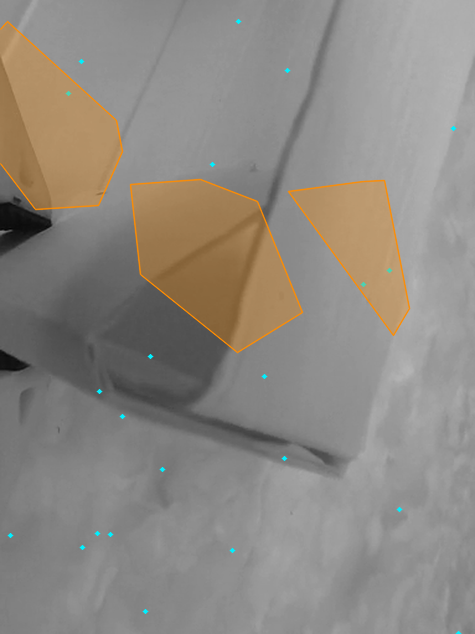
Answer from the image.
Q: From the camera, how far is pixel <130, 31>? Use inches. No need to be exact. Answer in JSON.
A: {"answer_in": 6}
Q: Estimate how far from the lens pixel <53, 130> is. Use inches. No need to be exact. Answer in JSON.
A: {"answer_in": 5}
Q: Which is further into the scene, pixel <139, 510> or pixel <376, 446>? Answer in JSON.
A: {"answer": "pixel <376, 446>"}
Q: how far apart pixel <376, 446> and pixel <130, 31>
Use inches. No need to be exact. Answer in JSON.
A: {"answer_in": 8}
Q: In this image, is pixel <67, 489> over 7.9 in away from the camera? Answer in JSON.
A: {"answer": false}
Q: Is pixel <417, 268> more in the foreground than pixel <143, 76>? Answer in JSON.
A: {"answer": false}
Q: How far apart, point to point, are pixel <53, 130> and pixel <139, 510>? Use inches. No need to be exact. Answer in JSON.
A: {"answer_in": 5}
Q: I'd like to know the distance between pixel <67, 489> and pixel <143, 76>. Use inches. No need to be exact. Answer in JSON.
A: {"answer_in": 5}
